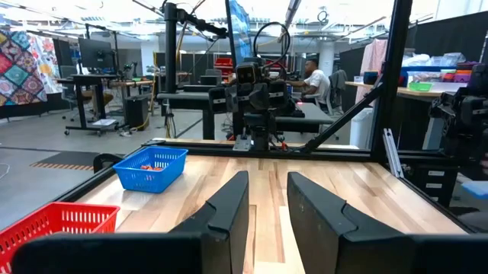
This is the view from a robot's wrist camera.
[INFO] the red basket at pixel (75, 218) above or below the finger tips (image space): below
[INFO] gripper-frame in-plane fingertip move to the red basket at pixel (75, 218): left by 10.6in, down by 7.2in
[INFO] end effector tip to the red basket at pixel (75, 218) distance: 15.2in
